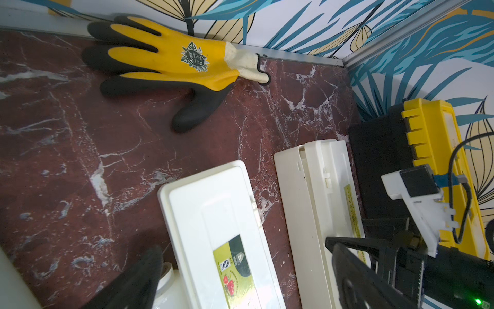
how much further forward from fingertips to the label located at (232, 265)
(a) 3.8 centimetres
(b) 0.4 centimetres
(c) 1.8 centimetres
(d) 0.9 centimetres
a
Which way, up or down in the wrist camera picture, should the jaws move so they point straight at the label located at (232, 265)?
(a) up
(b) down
b
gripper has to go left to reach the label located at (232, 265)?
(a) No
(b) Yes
b
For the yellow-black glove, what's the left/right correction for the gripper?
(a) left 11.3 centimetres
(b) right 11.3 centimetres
a
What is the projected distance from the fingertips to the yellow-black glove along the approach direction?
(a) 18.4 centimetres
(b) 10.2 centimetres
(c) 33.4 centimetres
a
